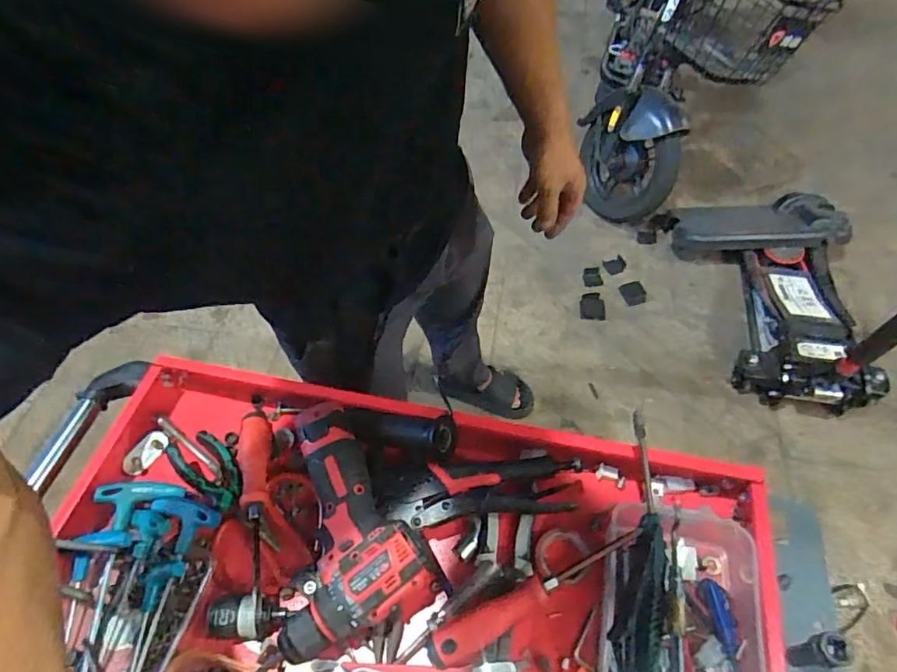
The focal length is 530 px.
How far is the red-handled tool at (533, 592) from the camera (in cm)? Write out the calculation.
Edge pixels: (437, 661), (636, 530)
Real span parallel to the image plane ~ 21.1 cm
Span in pixels = sqrt((636 - 437)**2 + (661 - 530)**2) = 238 px
Depth = focal length * real span / span in pixels = 530 * 21.1 / 238 = 47.0 cm
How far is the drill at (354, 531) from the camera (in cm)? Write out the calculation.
Edge pixels: (322, 405), (321, 655)
Real span parallel to the image plane ~ 24.1 cm
Span in pixels = sqrt((322 - 321)**2 + (655 - 405)**2) = 250 px
Depth = focal length * real span / span in pixels = 530 * 24.1 / 250 = 51.1 cm
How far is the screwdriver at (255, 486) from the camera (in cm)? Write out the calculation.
Edge pixels: (262, 410), (252, 593)
Real span parallel to the image plane ~ 19.1 cm
Span in pixels = sqrt((262 - 252)**2 + (593 - 410)**2) = 183 px
Depth = focal length * real span / span in pixels = 530 * 19.1 / 183 = 55.3 cm
